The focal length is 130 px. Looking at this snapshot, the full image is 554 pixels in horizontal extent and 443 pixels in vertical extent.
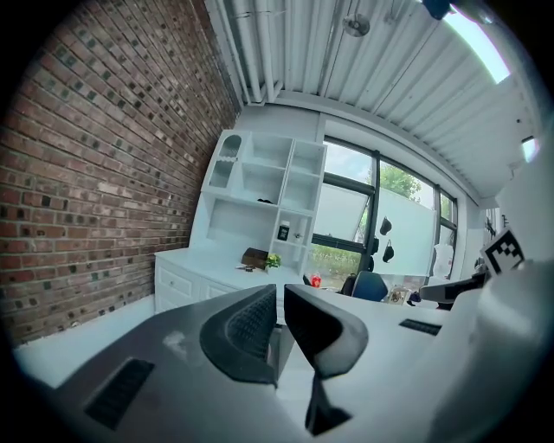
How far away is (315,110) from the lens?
1357 millimetres

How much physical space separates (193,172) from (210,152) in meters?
0.301

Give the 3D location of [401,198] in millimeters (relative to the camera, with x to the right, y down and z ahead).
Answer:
(1930, -362, 1623)

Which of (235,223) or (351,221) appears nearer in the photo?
(235,223)

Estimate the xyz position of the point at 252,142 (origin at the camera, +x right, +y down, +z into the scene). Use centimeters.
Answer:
(-26.2, -75.7, 112.7)

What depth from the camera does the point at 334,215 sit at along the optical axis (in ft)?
5.467

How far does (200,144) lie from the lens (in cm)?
95.5

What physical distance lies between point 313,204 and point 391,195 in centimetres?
158.3

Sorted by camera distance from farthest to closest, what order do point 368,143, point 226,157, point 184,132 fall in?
point 368,143
point 226,157
point 184,132

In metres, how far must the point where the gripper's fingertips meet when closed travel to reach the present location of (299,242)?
0.908

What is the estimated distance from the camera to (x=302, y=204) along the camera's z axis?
48.03 inches

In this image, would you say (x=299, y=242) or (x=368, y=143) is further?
(x=368, y=143)

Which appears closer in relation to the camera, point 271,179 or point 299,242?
point 299,242

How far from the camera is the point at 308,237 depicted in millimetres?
967

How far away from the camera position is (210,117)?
93.8 cm

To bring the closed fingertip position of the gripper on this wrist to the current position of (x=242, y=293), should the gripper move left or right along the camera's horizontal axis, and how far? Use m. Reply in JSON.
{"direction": "left", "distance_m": 0.034}

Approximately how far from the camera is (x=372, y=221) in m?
1.514

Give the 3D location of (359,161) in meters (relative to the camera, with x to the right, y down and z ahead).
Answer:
(1.193, -0.898, 1.679)

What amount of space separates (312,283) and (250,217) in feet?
3.635

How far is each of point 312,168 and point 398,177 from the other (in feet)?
5.479

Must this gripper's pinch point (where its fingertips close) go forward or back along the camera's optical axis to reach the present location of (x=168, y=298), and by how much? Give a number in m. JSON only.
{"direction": "forward", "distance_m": 0.505}

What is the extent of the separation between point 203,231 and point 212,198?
33.0 centimetres

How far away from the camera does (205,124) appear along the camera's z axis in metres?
0.915

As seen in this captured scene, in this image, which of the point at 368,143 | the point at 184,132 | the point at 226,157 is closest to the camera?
the point at 184,132

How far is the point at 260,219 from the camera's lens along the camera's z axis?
1.296m

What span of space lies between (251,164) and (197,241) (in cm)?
84.8

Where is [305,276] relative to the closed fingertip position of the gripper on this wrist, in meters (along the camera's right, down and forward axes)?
(0.291, 0.599, 1.350)
